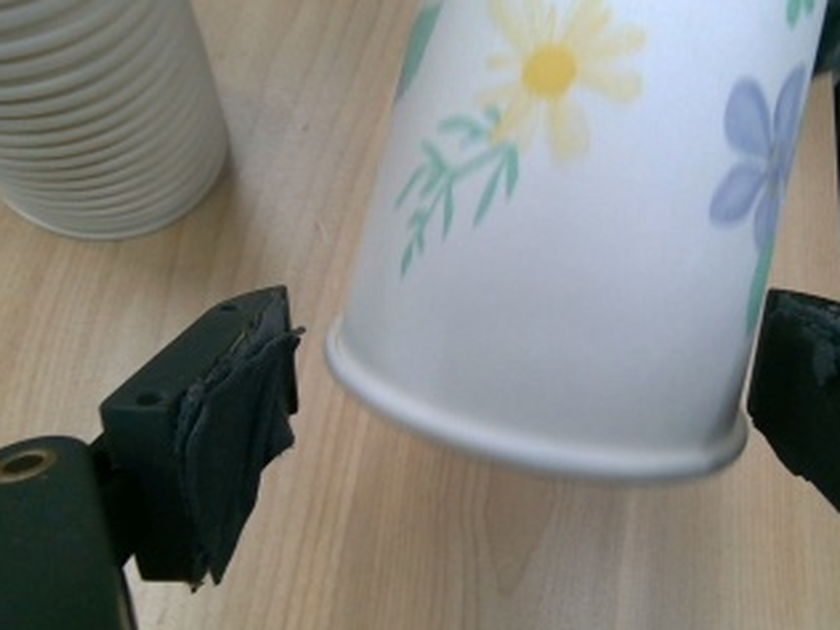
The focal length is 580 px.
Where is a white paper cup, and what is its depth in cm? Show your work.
Position in the image: (546, 328)
Endpoints: (382, 176), (769, 248)
Size in pixels = √((769 - 382)² + (248 - 176)²) = 394 px
Physical size ≈ 5.2 cm
Distance from the camera = focal length · physical size / size in pixels = 580 · 5.2 / 394 = 7.7 cm
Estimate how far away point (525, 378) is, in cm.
7.3
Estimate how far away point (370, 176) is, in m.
0.205
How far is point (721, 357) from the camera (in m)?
0.077
